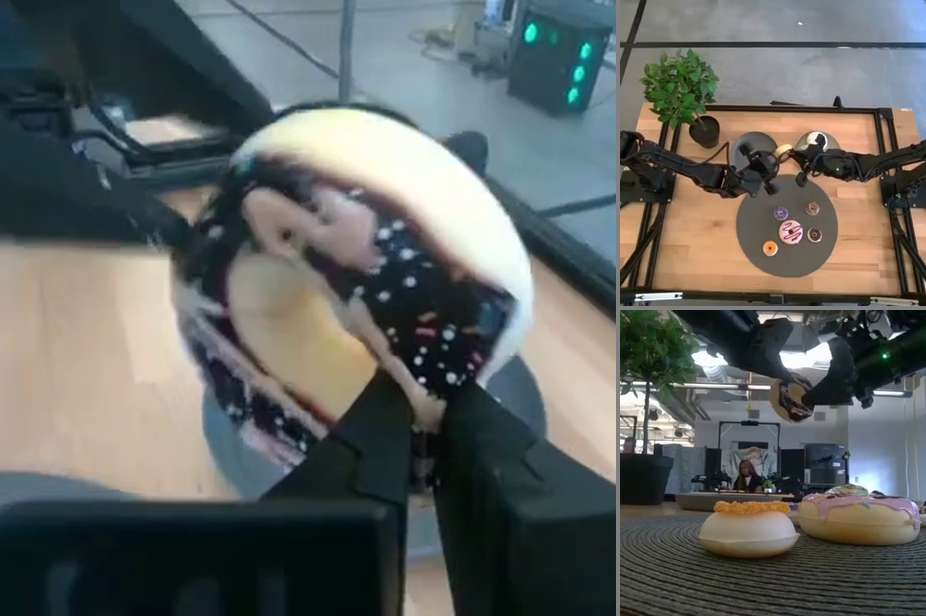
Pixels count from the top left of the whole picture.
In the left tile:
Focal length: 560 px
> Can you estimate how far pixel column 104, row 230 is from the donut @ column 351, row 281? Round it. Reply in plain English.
Around 5 cm, point to point.
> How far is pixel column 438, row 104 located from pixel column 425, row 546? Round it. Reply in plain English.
It's about 354 cm.
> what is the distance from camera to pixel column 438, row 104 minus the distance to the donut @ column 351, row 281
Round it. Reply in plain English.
It's 332 cm deeper.
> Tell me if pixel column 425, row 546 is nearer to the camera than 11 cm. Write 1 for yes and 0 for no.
0
